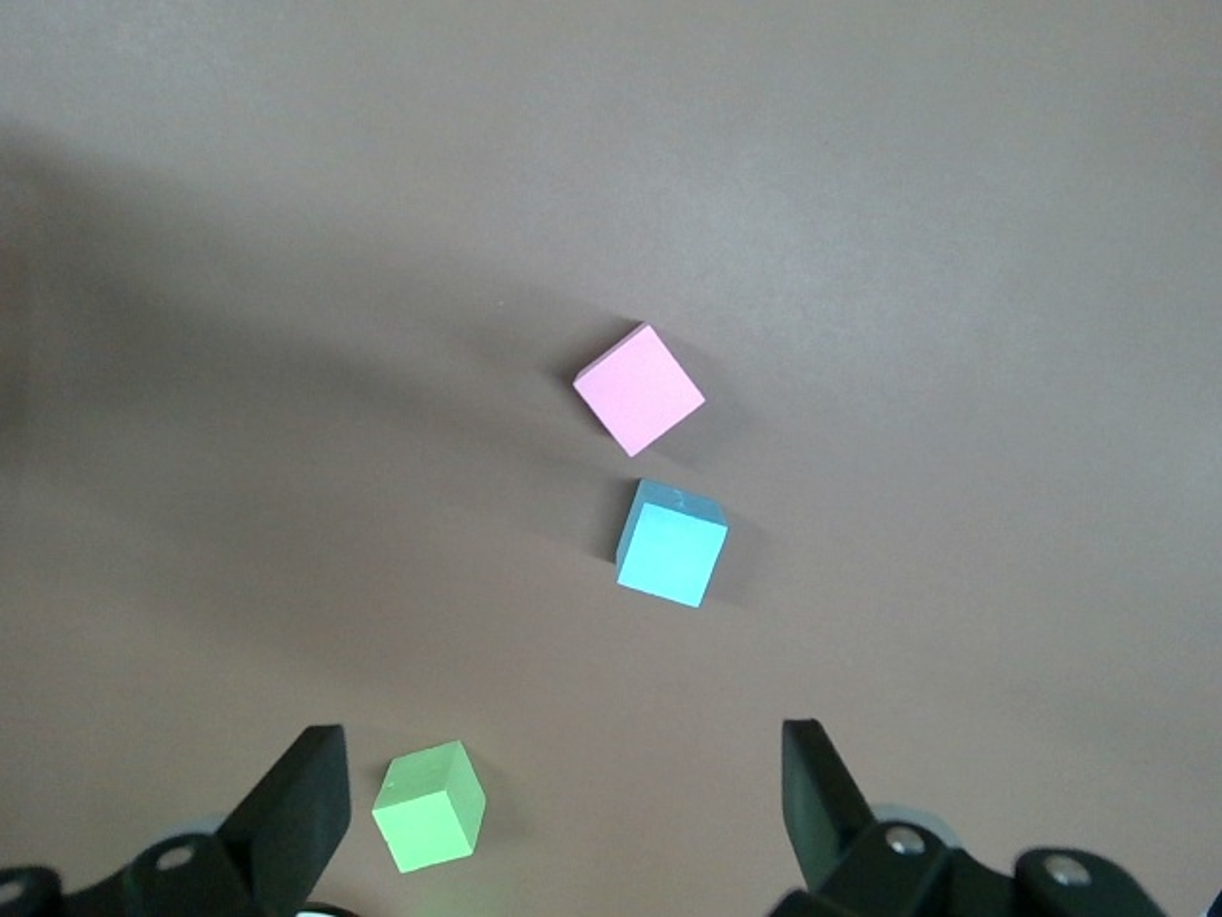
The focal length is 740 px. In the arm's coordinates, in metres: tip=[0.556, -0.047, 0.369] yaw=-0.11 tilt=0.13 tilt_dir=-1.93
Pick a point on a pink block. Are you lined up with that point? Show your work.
Pink block: pixel (638, 390)
Where the gripper would land: (609, 436)
Gap right in the picture ≈ 0.019 m
Gap up in the picture ≈ 0.029 m
Picture right, in the arm's axes = (cos(yaw), sin(yaw)) = (cos(-0.11), sin(-0.11)) = (0.994, -0.110)
Picture up, in the arm's axes = (-sin(yaw), cos(yaw)) = (0.110, 0.994)
Move = gap right × picture right + gap up × picture up = 0.019 × (0.994, -0.110) + 0.029 × (0.110, 0.994) = (0.022, 0.027) m
Goal = tip + move = (0.556, -0.047) + (0.022, 0.027) = (0.578, -0.020) m
Distance to move = √(0.022² + 0.027²) = 0.035 m
Lined up (within 0.02 m)? 0.035 ≥ 0.02, so no
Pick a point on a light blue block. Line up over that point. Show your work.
Light blue block: pixel (676, 530)
Where the gripper would land: (609, 436)
Gap right in the picture ≈ 0.043 m
Gap up in the picture ≈ -0.064 m
Picture right, in the arm's axes = (cos(yaw), sin(yaw)) = (cos(-0.11), sin(-0.11)) = (0.994, -0.110)
Picture up, in the arm's axes = (-sin(yaw), cos(yaw)) = (0.110, 0.994)
Move = gap right × picture right + gap up × picture up = 0.043 × (0.994, -0.110) + (-0.064) × (0.110, 0.994) = (0.036, -0.068) m
Goal = tip + move = (0.556, -0.047) + (0.036, -0.068) = (0.592, -0.115) m
Distance to move = √(0.036² + (-0.068)²) = 0.077 m
Lined up before the move (within 0.02 m)? 0.077 ≥ 0.02, so no
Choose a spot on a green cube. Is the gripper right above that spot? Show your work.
Green cube: pixel (430, 801)
Where the gripper would land: (609, 436)
Gap right in the picture ≈ -0.135 m
Gap up in the picture ≈ -0.275 m
Picture right, in the arm's axes = (cos(yaw), sin(yaw)) = (cos(-0.11), sin(-0.11)) = (0.994, -0.110)
Picture up, in the arm's axes = (-sin(yaw), cos(yaw)) = (0.110, 0.994)
Move = gap right × picture right + gap up × picture up = -0.135 × (0.994, -0.110) + (-0.275) × (0.110, 0.994) = (-0.164, -0.259) m
Goal = tip + move = (0.556, -0.047) + (-0.164, -0.259) = (0.392, -0.306) m
Distance to move = √((-0.164)² + (-0.259)²) = 0.307 m
Lined up (within 0.02 m)? 0.307 ≥ 0.02, so no
